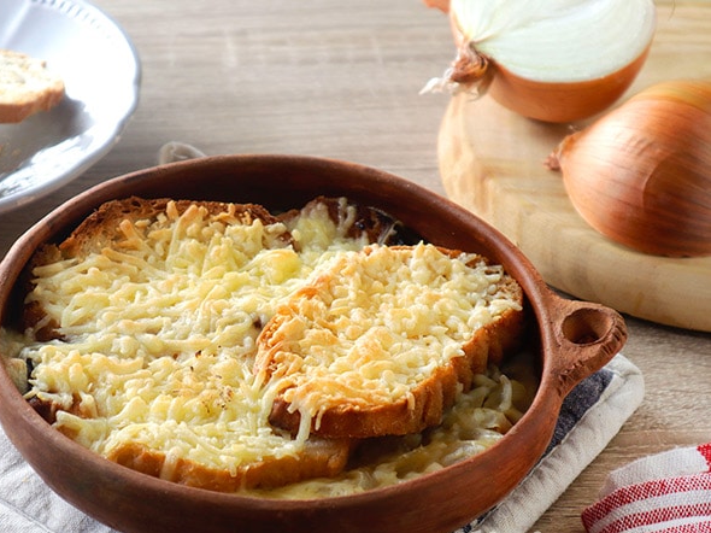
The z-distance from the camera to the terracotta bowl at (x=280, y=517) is 18.8 inches.
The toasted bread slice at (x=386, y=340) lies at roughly 20.9 inches from the camera.
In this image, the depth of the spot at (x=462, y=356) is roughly 20.8 inches.
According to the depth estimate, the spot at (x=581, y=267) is 25.9 inches from the camera.
